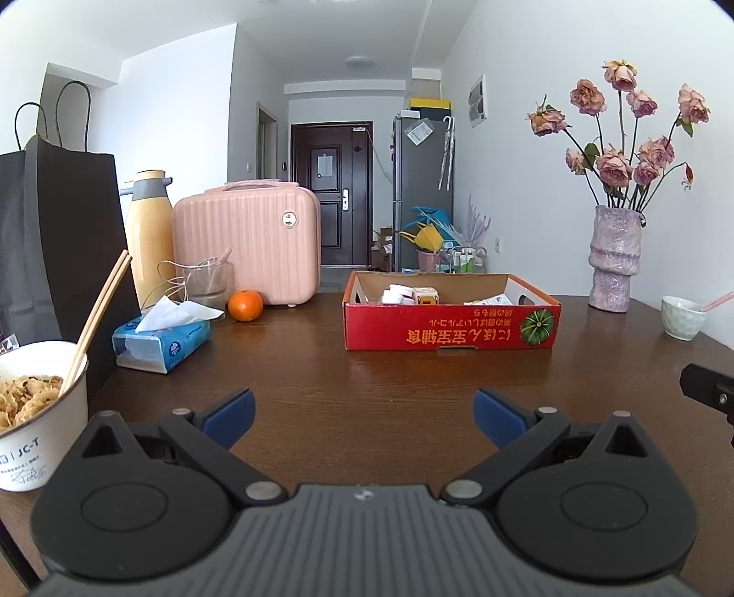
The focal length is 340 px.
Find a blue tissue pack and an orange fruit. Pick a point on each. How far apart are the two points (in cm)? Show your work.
Blue tissue pack: pixel (156, 351), depth ≈ 38.5 cm
Orange fruit: pixel (246, 303), depth ≈ 58.1 cm
Offset in the image plane ≈ 8.8 cm
Depth offset = 58.1 - 38.5 = 19.6 cm
Distance = √(offset in the image plane² + depth offset²) = √(8.8² + 19.6²) = 21.5 cm
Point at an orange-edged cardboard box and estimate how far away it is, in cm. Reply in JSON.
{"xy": [528, 324], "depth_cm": 46.4}
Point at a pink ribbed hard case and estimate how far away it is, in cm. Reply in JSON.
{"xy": [269, 222], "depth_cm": 61.3}
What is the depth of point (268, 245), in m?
0.626
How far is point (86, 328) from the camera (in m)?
0.261
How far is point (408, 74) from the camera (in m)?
3.576
